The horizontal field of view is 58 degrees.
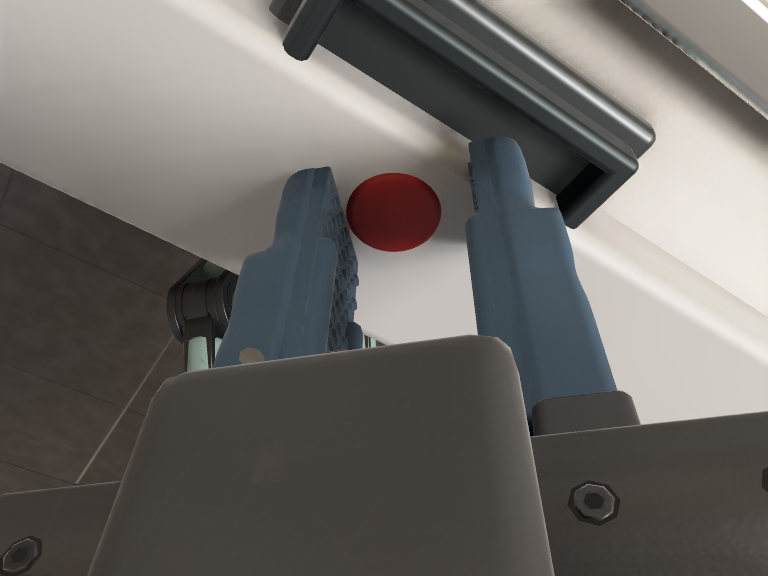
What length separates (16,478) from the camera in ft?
6.16

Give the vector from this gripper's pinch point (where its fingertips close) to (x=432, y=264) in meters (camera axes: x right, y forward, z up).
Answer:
(0.006, 0.012, -0.013)

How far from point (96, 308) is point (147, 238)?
23.9 cm

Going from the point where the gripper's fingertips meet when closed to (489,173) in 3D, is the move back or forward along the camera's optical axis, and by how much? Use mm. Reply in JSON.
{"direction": "back", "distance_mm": 23}

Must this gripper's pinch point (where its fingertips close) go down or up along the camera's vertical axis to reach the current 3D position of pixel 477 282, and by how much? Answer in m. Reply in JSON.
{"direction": "down", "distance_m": 0.018}

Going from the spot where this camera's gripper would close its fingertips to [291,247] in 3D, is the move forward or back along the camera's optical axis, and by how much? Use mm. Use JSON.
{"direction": "back", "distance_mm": 30}

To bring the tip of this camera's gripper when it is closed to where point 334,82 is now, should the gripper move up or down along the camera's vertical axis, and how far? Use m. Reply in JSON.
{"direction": "up", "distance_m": 0.023}

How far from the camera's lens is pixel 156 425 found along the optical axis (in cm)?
5.6

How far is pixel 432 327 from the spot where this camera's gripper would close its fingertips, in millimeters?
40

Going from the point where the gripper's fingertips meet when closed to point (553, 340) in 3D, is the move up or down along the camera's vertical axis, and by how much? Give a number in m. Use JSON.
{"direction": "down", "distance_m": 0.026}

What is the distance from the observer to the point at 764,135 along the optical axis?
6.56 inches

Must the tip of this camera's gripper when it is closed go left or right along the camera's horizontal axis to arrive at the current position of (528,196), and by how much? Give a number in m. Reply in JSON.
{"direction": "right", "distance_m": 0.021}

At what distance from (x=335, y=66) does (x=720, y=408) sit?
149 mm

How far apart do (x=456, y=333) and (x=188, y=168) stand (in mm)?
80

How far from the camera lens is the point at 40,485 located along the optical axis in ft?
6.22

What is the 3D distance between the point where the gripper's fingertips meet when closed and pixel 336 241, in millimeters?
24

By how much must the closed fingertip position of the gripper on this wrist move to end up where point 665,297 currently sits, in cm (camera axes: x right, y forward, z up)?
(6.6, 1.9, -2.1)

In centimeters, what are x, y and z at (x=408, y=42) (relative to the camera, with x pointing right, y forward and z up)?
(0.5, 14.5, 5.1)

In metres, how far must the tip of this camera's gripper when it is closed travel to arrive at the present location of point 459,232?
0.01

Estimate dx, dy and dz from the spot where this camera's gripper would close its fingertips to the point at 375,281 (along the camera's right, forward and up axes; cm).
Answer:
(-0.8, 1.6, -1.7)
